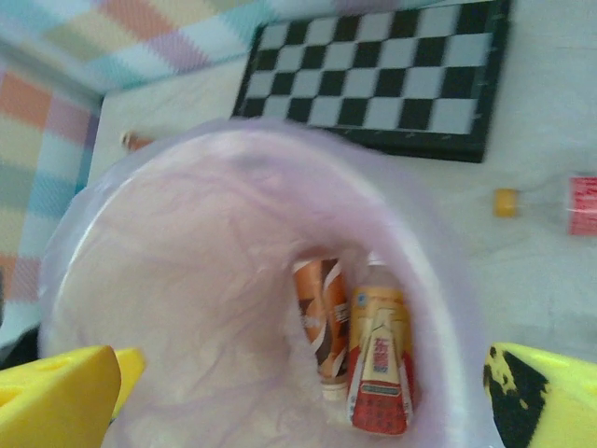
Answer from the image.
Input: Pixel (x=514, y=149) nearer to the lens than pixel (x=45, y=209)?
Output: yes
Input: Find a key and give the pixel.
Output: not visible
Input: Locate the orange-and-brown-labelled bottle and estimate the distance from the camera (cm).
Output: (x=317, y=317), 41.6 centimeters
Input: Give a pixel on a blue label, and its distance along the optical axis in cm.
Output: no blue label in this image
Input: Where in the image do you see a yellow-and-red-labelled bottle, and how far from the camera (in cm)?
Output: (x=378, y=373), 35.9 centimeters
